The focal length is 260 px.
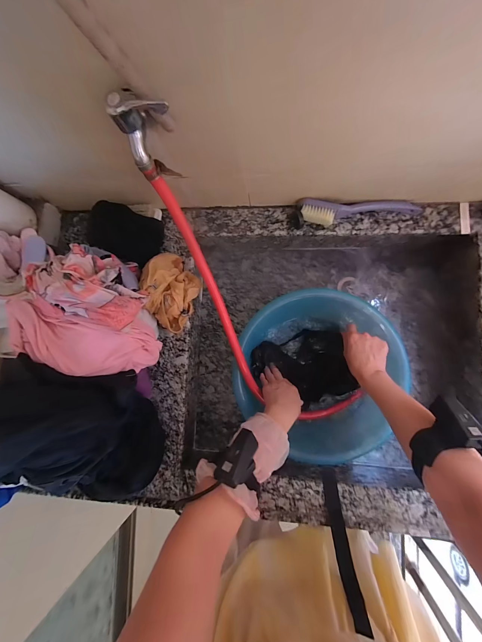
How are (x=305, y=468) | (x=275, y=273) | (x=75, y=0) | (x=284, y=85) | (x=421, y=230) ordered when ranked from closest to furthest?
(x=75, y=0), (x=284, y=85), (x=421, y=230), (x=305, y=468), (x=275, y=273)

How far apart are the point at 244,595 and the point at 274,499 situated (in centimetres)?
13.4

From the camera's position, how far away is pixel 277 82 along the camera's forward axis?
17.72 inches

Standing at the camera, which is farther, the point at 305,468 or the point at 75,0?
the point at 305,468

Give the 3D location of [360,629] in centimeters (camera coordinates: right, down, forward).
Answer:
(15.8, 40.9, 34.7)

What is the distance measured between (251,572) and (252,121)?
77.3 centimetres

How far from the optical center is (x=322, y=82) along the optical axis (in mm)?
450

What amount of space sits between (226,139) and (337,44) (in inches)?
8.63

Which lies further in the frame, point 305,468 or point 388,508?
point 305,468

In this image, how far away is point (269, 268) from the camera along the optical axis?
68.3cm

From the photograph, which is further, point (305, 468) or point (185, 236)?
point (305, 468)

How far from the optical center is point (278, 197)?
1.754 feet

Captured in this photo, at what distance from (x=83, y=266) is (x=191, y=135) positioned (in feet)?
0.951

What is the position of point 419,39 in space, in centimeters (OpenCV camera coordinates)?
(26.4, -41.8, 38.9)

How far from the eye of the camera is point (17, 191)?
50.7 cm

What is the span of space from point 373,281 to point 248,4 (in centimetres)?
55.5

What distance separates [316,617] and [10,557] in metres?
0.677

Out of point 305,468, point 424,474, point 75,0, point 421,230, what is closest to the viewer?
point 75,0

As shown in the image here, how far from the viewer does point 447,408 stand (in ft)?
1.151

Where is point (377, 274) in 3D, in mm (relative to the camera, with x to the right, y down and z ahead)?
(338, -115, 649)

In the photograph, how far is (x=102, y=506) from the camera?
2.978ft

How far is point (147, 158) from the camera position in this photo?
325 millimetres

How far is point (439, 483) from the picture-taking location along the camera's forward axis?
0.320 metres
